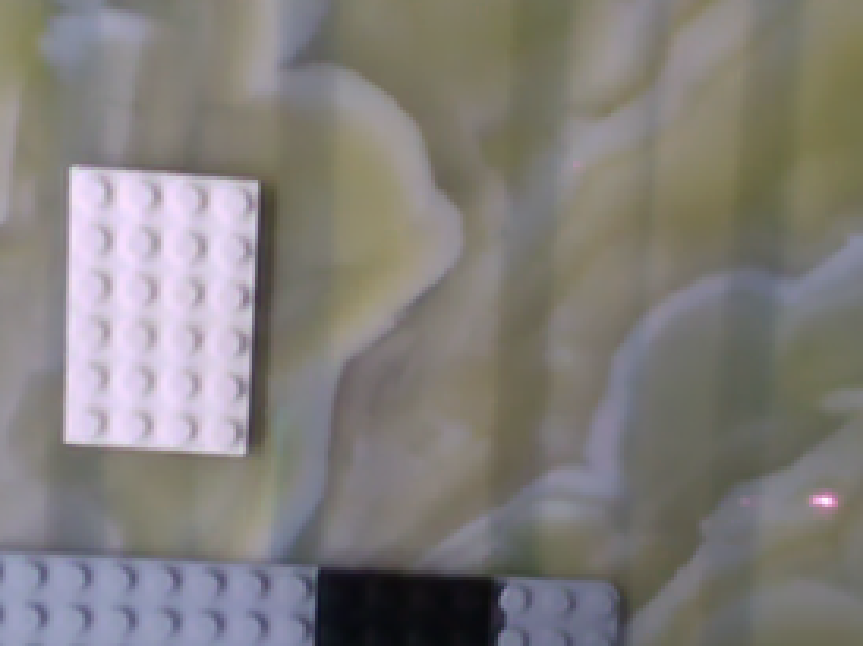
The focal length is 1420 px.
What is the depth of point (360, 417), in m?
0.255
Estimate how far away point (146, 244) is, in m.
0.246
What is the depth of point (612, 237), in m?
0.249
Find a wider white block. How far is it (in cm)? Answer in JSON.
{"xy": [165, 225], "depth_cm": 24.5}
